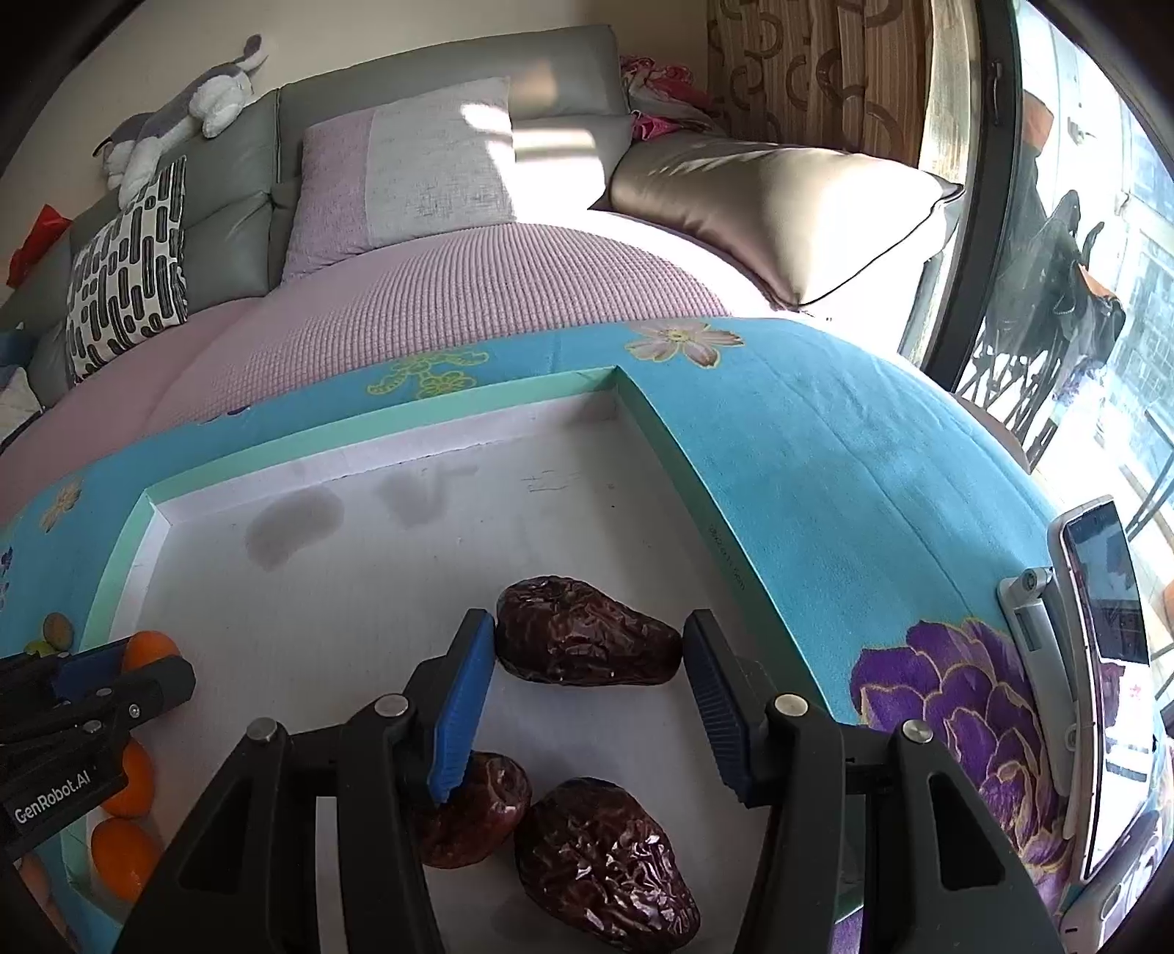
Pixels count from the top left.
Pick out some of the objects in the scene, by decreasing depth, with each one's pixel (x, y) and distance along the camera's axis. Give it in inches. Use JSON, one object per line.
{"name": "pink and grey pillow", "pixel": [442, 161], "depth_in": 19.9}
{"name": "silver cushion", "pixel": [807, 222], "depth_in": 13.8}
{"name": "white tray", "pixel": [301, 594], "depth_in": 6.3}

